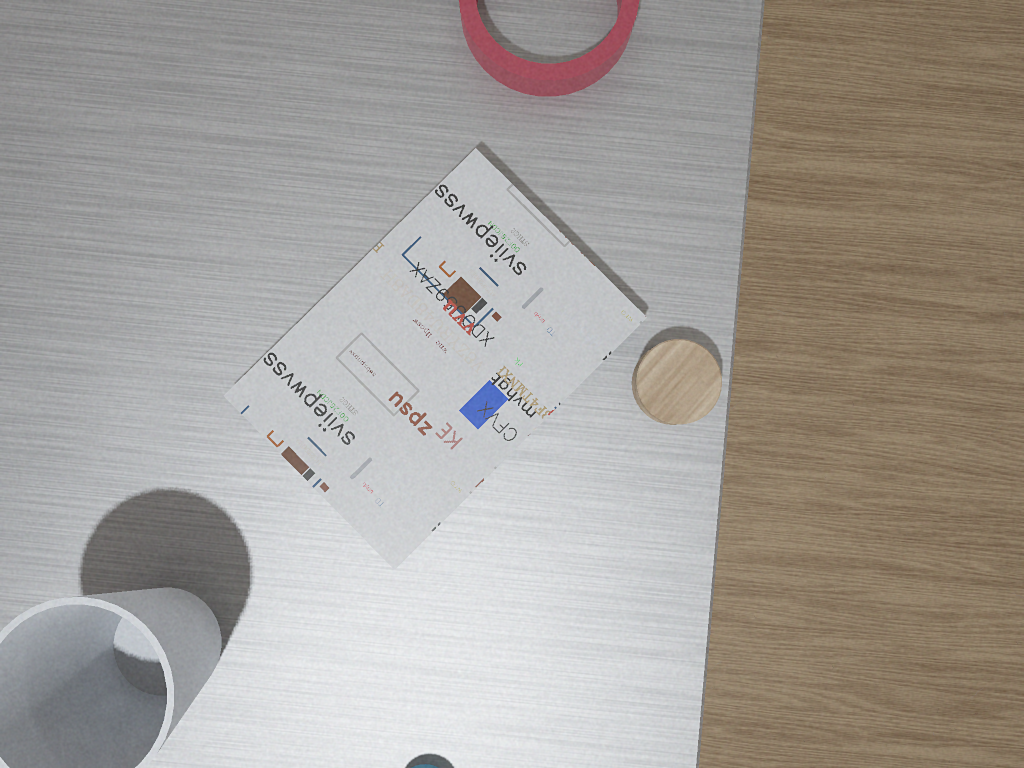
At what distance from the camera does the cup seen at x=102, y=677 appear (cm)?
Answer: 48.8 centimeters.
At what distance from the camera does point x=518, y=403 appear (cm)?
Answer: 49.7 centimeters.
At what distance from the camera does the cylinder seen at x=677, y=382 appear (cm)?
Answer: 49.5 centimeters.
At what distance from the camera does the book seen at x=435, y=358 appear (cm)?
Answer: 49.8 centimeters.
